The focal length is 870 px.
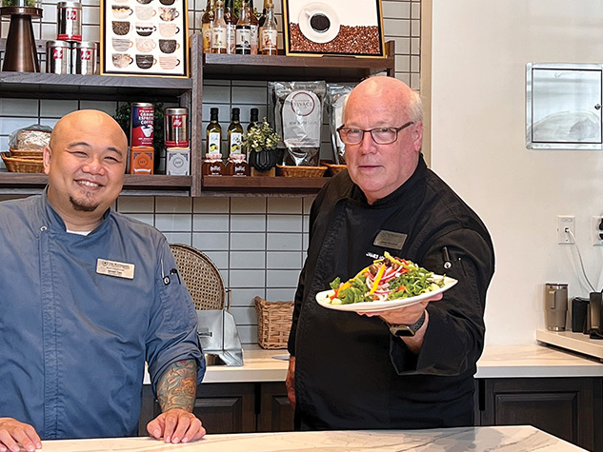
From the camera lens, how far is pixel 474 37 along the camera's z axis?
3426 millimetres

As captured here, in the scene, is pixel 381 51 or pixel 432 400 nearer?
pixel 432 400

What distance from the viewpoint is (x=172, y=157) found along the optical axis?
3.13 meters

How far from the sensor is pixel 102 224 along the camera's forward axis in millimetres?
2134

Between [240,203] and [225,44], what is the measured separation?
66 centimetres

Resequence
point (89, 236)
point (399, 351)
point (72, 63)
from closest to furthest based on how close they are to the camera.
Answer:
point (399, 351) < point (89, 236) < point (72, 63)

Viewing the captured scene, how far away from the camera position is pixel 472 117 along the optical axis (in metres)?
3.42

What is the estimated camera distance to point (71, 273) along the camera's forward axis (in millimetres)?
2034

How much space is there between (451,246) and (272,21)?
160 centimetres

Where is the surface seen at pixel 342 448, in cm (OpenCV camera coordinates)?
(8, 45, 174)

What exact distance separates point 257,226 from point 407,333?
6.26ft

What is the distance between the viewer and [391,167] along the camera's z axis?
2106 mm

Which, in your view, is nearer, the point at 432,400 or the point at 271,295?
the point at 432,400

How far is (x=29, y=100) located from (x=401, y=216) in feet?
5.95

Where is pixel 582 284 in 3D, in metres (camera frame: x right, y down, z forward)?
(1.13, 0.23, 3.50)

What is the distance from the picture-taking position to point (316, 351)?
2.14 metres

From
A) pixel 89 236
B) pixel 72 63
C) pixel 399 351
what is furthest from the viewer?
pixel 72 63

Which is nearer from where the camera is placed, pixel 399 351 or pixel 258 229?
pixel 399 351

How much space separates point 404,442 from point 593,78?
2.23 m

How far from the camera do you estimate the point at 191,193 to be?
315 cm

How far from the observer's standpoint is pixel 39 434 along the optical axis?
197 cm

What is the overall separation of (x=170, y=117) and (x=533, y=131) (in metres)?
1.43

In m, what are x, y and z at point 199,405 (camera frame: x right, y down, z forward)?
(-0.34, 0.61, 2.91)
